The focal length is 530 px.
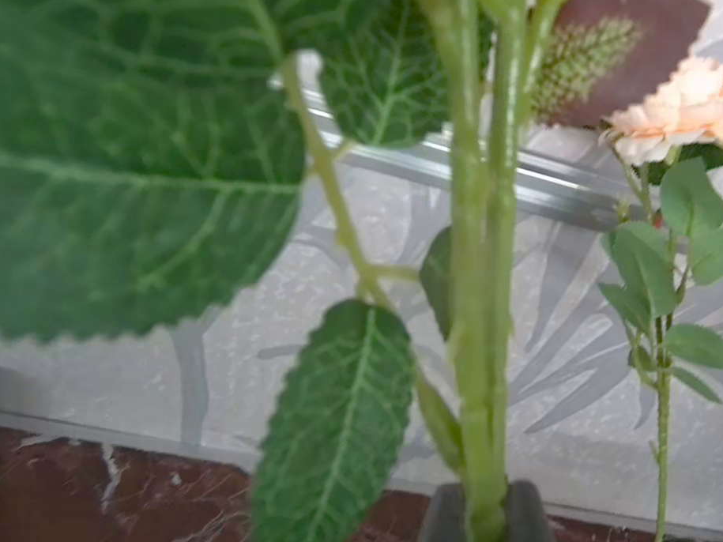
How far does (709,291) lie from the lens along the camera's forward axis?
16.27 inches

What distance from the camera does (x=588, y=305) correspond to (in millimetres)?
448

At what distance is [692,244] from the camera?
266 millimetres

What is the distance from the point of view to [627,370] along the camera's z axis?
0.49 metres

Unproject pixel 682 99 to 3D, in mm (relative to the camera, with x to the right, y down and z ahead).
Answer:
(153, -77, 222)

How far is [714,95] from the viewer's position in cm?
21.8

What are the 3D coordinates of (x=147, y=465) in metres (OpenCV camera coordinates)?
(-0.196, 0.172, 0.602)

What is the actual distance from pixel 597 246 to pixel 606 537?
35.8 cm

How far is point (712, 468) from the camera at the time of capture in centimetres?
55.6

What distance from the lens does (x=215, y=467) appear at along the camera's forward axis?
23.82 inches

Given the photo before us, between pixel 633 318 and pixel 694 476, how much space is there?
0.40 meters

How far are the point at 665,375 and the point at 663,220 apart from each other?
0.293 ft

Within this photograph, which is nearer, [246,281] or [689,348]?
[246,281]

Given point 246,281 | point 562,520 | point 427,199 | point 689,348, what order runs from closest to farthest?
point 246,281 → point 689,348 → point 427,199 → point 562,520

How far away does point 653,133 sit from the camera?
0.23 m

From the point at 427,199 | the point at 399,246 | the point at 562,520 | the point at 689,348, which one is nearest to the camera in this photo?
the point at 689,348

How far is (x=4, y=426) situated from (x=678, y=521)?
0.72m

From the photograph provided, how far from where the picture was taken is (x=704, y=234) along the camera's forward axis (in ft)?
0.85

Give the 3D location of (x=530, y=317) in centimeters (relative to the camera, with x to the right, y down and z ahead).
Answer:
(15.5, 3.9, 46.7)

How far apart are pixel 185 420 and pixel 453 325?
22.91 inches

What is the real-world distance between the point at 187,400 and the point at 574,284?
397 millimetres

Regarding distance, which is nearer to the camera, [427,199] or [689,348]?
[689,348]
